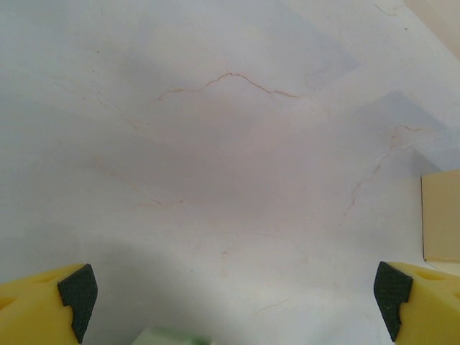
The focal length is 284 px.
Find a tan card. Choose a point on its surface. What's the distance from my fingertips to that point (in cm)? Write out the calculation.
Where the fingertips would meet: at (235, 277), depth ≈ 9.4 cm
Tan card: at (440, 216), depth ≈ 30.5 cm
Forward = object depth - fingertip depth = 30.5 - 9.4 = 21.1 cm
Right of the fingertips ≈ 22.8 cm
Down from the fingertips ≈ 1.3 cm
Straight-line distance = sqrt(forward^2 + right^2 + down^2) = sqrt(21.1^2 + 22.8^2 + 1.3^2) = 31.1 cm
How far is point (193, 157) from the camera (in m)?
0.18
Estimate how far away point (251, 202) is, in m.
0.20
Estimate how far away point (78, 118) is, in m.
0.15
